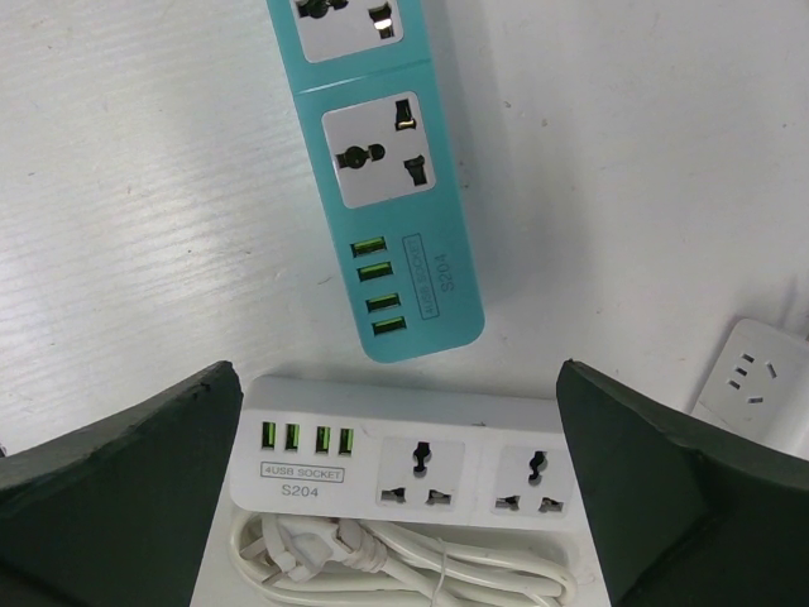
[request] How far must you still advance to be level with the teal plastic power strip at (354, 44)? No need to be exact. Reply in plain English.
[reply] Counting only the direction the gripper points, the teal plastic power strip at (354, 44) is ahead of the jaw tips by 10 centimetres.
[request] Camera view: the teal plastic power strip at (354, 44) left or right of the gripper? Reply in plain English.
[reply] Aligning the TCP with the teal plastic power strip at (354, 44) requires a shift to the left.
